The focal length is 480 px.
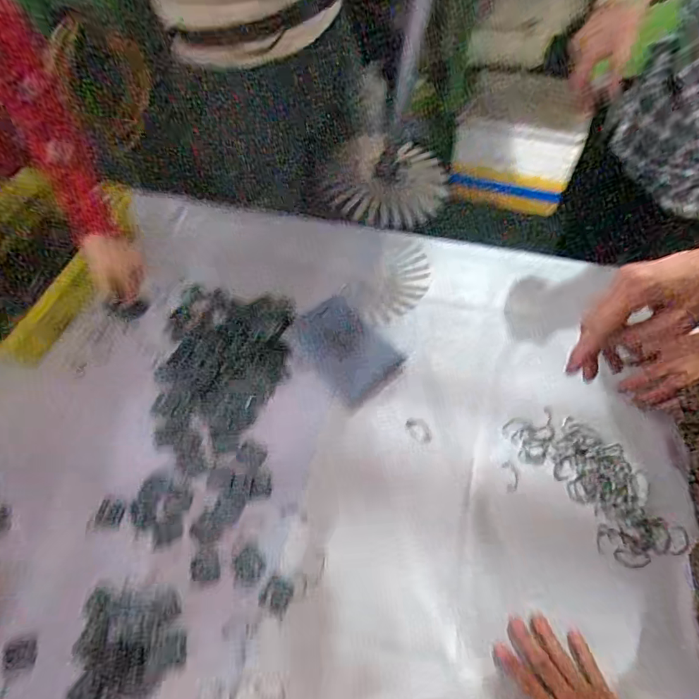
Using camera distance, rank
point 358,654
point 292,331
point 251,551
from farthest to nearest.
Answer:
1. point 292,331
2. point 251,551
3. point 358,654

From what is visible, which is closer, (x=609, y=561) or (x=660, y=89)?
(x=609, y=561)

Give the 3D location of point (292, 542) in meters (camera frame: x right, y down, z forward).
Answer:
(-0.072, 0.247, 0.608)

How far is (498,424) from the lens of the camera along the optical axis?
67.7 centimetres

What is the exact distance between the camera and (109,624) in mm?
571

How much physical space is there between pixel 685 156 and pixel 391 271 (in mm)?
441

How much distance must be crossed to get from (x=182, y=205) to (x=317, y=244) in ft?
1.010

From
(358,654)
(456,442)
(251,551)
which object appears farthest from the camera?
(456,442)

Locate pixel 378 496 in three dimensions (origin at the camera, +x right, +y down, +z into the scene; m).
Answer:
(0.038, 0.197, 0.640)

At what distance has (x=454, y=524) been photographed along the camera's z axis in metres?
0.619

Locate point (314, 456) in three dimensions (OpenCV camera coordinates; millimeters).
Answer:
(-49, 149, 664)

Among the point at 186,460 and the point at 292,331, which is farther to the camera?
the point at 292,331

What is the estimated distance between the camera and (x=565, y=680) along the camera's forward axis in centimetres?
51.1

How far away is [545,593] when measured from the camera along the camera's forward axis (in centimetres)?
56.8

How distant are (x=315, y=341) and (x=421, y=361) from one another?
0.544 feet

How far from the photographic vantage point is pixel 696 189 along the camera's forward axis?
2.207ft

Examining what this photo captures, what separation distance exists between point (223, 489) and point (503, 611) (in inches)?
14.86

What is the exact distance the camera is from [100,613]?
22.73 inches

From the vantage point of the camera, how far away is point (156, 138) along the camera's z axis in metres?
0.863

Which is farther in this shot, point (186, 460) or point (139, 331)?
point (139, 331)

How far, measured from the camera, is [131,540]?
2.048ft

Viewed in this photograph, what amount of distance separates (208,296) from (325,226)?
245 mm

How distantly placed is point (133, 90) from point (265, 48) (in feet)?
0.796
